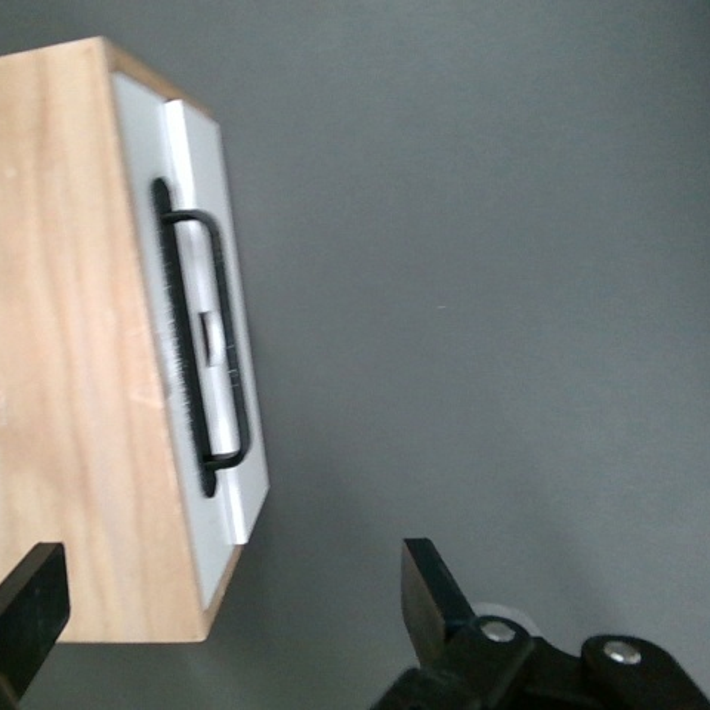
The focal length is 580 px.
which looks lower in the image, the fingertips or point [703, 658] point [703, 658]
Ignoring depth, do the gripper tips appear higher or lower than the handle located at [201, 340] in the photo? lower
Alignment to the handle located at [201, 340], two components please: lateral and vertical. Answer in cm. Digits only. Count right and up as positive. [-3.8, 5.6]
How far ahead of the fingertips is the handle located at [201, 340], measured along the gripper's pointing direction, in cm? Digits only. 23.2
